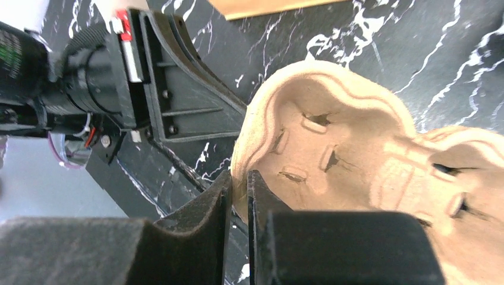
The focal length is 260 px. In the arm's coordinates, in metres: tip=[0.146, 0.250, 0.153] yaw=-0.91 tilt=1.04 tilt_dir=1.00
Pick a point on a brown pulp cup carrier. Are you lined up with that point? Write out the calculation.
Brown pulp cup carrier: at (330, 141)
Spot straight below the gripper: (308, 170)
Gap right in the image: about 0.042 m
Gap up in the image: about 0.022 m
Image right, in the arm's axes = (cos(yaw), sin(yaw)) = (cos(-0.91), sin(-0.91)) = (0.614, -0.790)
Image up, in the arm's axes = (-sin(yaw), cos(yaw)) = (0.790, 0.614)
Move = gap right * image right + gap up * image up = 0.042 * (0.614, -0.790) + 0.022 * (0.790, 0.614) = (0.043, -0.020) m
Goal = tip + move = (0.146, 0.250) + (0.043, -0.020) = (0.189, 0.230) m
Distance to move = sqrt(0.043^2 + (-0.020)^2) = 0.047 m
Lined up (within 0.02 m)? 0.047 >= 0.02, so no
